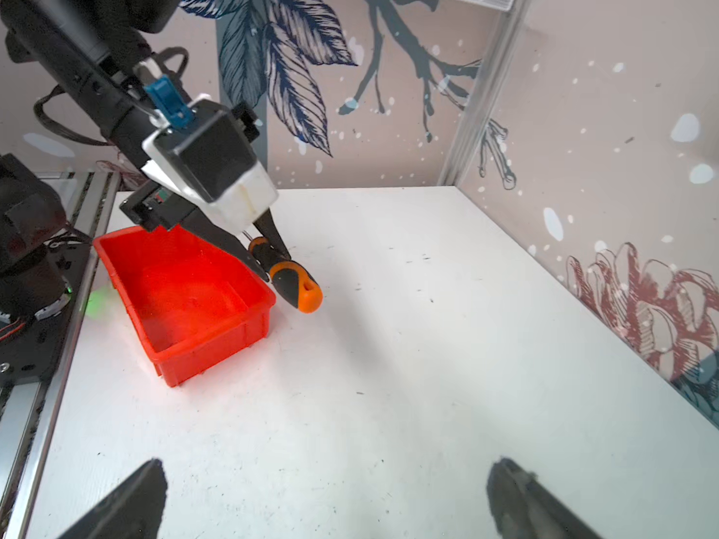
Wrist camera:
For alignment with the bin near (211, 349), what lateral step should the arm take? Reply in plain English. Answer: My estimate is 4.6 inches to the left.
State the distance between the gripper fingertips and the screwdriver near (295, 286). Reply in plain English. Answer: Estimated at 5.7 inches.
Find the depth of the bin near (211, 349). Reply in plain English. Answer: That's 13.2 inches.
